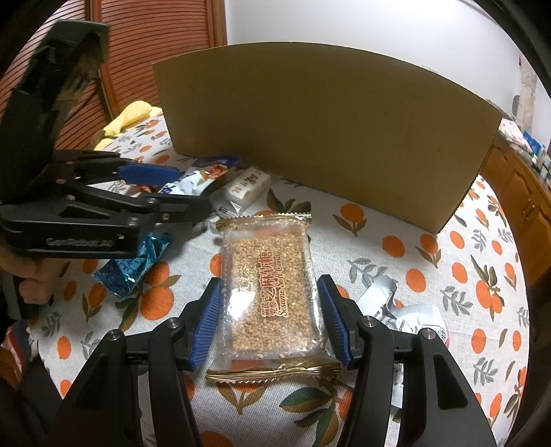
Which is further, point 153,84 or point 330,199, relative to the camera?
point 153,84

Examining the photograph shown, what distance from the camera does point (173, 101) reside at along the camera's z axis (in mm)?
175

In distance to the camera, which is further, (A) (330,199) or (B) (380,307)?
(A) (330,199)

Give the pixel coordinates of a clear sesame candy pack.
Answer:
[272,289]

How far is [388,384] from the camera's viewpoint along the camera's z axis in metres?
0.043

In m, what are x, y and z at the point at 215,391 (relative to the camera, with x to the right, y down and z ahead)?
(-0.029, 0.087, 0.085)

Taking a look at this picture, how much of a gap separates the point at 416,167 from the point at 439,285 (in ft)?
0.290

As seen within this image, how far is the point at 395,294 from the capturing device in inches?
4.59

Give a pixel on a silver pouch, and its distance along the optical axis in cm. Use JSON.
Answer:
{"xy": [403, 313], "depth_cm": 9.5}

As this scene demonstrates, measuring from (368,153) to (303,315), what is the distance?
0.377ft

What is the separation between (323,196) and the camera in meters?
0.177

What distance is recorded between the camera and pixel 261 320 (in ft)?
0.321

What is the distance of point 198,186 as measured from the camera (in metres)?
0.145

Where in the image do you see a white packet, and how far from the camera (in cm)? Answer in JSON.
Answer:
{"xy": [246, 186], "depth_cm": 16.7}

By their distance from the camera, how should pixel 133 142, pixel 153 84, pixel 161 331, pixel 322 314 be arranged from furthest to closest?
pixel 153 84
pixel 133 142
pixel 322 314
pixel 161 331

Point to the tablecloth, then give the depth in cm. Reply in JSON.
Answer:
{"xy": [448, 261], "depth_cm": 12.8}

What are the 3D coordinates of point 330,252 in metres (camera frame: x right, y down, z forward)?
(0.041, 0.017, 0.141)

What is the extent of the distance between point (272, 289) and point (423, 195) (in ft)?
0.428

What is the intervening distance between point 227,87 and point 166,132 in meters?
0.213

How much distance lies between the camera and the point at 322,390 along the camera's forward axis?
0.277 ft

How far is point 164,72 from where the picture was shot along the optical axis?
0.147 metres
